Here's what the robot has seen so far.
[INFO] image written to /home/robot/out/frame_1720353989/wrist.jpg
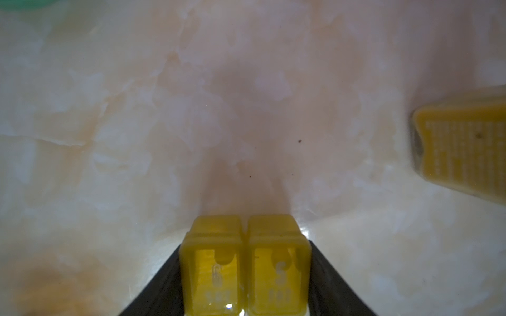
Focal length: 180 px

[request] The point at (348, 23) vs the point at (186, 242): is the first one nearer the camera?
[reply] No
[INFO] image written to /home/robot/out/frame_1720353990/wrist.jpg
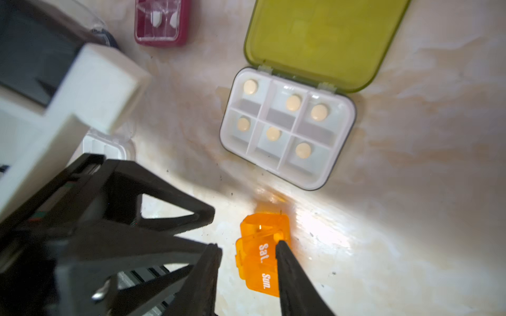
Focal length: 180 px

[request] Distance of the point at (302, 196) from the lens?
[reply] 15.1 centimeters
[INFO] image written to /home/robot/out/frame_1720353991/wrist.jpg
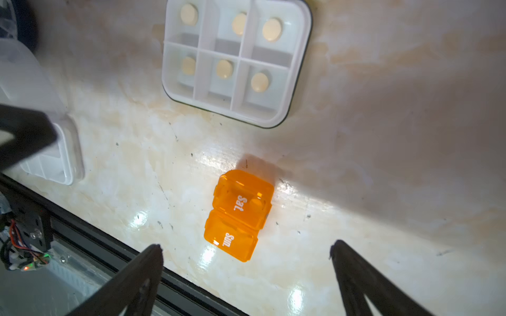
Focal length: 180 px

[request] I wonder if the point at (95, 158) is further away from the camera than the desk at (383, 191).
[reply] Yes
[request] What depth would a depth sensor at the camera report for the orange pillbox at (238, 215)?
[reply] 12.8 centimeters
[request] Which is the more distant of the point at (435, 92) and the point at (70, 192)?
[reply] The point at (70, 192)
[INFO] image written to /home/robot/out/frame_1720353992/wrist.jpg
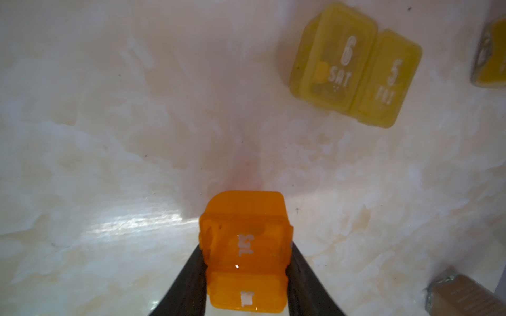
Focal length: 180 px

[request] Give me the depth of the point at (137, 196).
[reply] 10.4 centimeters
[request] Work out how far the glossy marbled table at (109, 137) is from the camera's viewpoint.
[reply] 9.5 centimeters
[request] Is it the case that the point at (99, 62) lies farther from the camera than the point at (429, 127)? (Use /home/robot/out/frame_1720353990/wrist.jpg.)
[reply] No
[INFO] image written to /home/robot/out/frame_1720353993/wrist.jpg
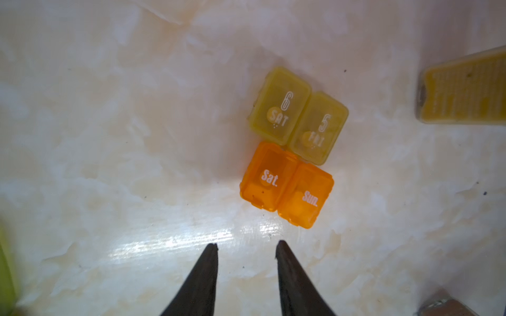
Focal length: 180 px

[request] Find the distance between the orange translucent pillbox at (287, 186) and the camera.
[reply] 12.4 centimeters
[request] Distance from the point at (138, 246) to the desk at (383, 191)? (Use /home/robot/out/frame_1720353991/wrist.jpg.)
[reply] 25.1 centimeters
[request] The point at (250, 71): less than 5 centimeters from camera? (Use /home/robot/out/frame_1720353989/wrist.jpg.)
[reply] No
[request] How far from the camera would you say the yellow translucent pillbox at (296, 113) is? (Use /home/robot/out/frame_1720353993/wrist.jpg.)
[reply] 12.0 centimeters
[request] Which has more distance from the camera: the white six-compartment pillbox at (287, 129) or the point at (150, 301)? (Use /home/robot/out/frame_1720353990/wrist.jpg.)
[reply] The white six-compartment pillbox at (287, 129)
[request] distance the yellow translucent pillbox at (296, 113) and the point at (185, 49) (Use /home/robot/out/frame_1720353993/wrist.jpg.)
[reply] 8.9 centimeters
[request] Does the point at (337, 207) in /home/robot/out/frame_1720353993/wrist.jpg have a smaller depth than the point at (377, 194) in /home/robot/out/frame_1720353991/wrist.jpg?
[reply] No
